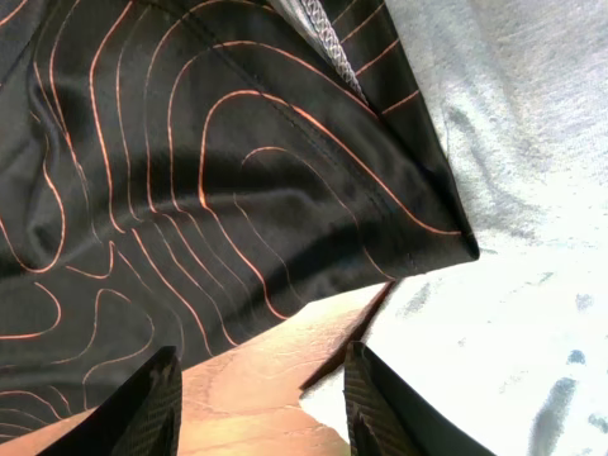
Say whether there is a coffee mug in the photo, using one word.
No
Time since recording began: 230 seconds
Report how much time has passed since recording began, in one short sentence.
230 seconds have passed since recording began.
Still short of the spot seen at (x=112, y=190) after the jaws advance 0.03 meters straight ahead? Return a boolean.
True
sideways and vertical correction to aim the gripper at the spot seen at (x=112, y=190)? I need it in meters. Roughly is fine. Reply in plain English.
0.05 meters to the left and 0.02 meters up, then it's aligned.
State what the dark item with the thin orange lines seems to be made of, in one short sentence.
It seems to be made of fabric.
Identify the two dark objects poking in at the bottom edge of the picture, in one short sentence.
They are the fingers of a gripper.
